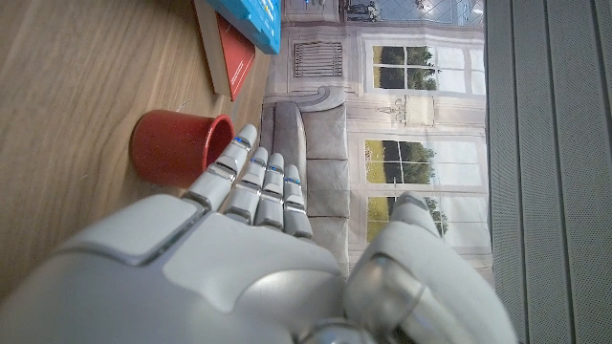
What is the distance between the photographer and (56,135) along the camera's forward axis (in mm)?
164

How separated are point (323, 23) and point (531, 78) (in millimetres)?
1474

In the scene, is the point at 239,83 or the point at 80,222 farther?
the point at 239,83

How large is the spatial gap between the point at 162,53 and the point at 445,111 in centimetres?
91.8

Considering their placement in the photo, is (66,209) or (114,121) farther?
(114,121)

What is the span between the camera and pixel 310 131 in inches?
30.81

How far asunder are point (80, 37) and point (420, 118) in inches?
35.49

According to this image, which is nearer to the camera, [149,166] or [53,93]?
[53,93]

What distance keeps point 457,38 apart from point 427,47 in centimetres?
13.5

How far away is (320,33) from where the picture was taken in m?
0.871

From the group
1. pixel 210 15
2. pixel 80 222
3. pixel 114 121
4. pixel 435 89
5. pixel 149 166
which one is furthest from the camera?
pixel 435 89

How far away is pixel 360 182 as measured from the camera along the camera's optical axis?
758 millimetres

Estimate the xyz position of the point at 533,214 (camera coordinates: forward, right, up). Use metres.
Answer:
(1.278, 1.342, -0.197)

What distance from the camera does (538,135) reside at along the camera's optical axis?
131.0cm

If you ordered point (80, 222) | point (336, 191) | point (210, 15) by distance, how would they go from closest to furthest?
point (80, 222) → point (210, 15) → point (336, 191)

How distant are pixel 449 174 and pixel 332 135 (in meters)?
0.450

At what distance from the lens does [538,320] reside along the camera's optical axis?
1191 mm

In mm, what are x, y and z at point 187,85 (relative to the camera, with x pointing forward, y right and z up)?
(325, -183, 131)

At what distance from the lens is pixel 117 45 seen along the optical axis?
20.2cm

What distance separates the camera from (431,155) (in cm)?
79.6

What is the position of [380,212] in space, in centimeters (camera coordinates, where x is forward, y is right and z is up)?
(74.6, 25.1, -10.9)

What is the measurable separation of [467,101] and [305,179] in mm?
699

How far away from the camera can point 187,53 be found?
31.4 cm
